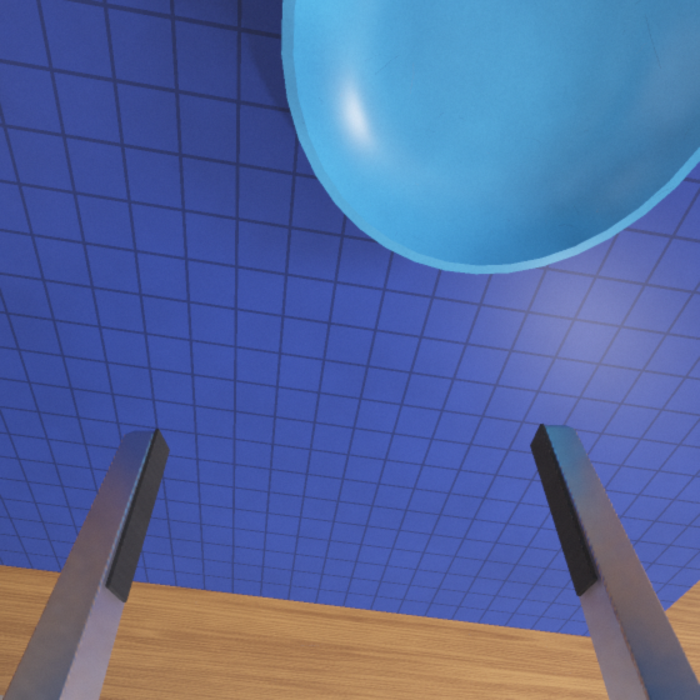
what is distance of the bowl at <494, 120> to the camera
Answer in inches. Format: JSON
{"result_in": 5.8}

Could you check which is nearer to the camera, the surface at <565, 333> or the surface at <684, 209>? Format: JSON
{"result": "surface at <684, 209>"}

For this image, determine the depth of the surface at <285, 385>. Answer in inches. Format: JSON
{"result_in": 8.6}

